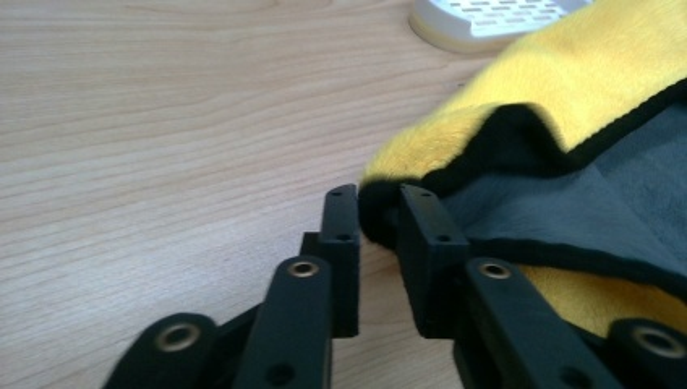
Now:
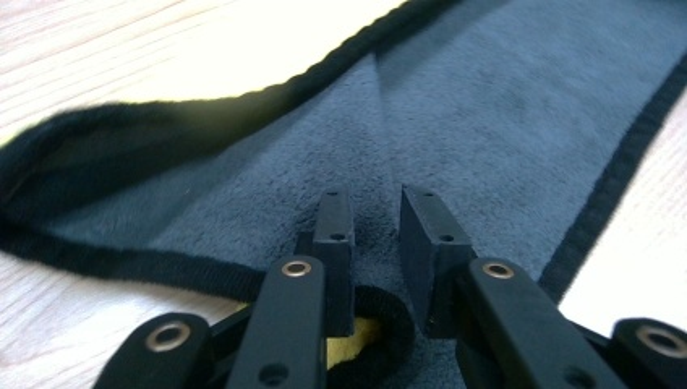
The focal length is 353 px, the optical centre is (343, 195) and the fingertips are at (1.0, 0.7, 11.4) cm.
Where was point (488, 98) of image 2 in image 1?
[655, 210]
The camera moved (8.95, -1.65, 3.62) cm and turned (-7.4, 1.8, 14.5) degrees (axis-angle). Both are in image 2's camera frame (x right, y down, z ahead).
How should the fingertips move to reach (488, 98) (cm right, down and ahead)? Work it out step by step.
In image 1: (655, 210)
Lens distortion: small
Corrected for the turn = (655, 210) rotated by (7.4, -1.8, -14.5) degrees = (629, 88)
Disparity in x = 629 - 488 = 141 px
Pixels from centre = 629 - 343 = 286 px
Depth = (focal length * move right - pixels from centre * move ahead) / disparity = (353 * 8.95 - 286 * 3.62) / 141 = (3159.35 - 1035.32) / 141 = 2124.03 / 141 = 15.1 cm
Right of the camera = (x - centre x) * depth / focal length = (488 - 343) * 15.1 / 353 = 6.2 cm
Down from the camera = (y - centre y) * depth / focal length = (98 - 195) * 15.1 / 353 = -4.1 cm
From the fingertips = (right, down, depth) - fingertips = (6.2, -4.1, 15.1) - (1.0, 0.7, 11.4) = (5.2, -4.8, 3.7) cm
Between the fingers? no
